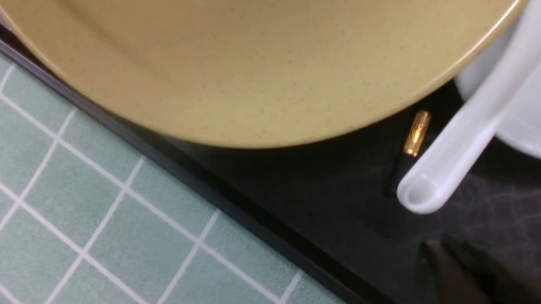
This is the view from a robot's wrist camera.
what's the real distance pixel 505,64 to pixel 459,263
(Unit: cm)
10.8 cm.
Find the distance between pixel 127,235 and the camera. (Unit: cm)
23.1 cm.
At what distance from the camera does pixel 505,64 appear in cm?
17.2 cm.
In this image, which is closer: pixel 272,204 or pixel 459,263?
Pixel 459,263.
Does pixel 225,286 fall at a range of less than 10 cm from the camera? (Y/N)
N.
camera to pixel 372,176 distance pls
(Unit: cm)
20.8 cm.
